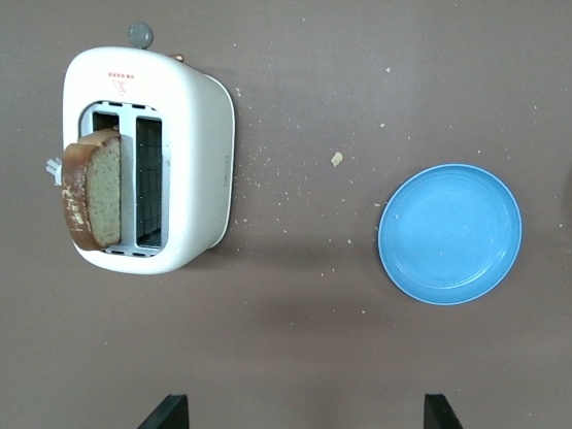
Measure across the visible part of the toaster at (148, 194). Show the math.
Actual size ≈ 21.6 cm
Edge pixels: (148, 51), (148, 273)
Apparent size = 273 - 51 = 222 px
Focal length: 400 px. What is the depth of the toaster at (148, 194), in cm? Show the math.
Depth = focal length * actual size / apparent size = 400 * 21.6 / 222 = 38.9 cm
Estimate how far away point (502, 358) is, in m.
0.620
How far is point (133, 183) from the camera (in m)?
0.396
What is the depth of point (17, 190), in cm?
55.3
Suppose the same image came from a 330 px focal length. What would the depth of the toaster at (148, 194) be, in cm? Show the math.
Depth = focal length * actual size / apparent size = 330 * 21.6 / 222 = 32.1 cm
